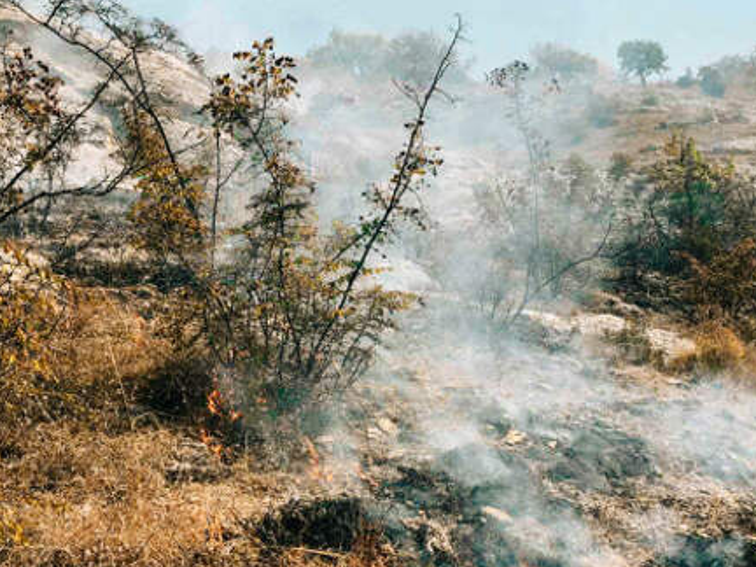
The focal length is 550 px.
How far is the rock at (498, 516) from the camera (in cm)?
304.3
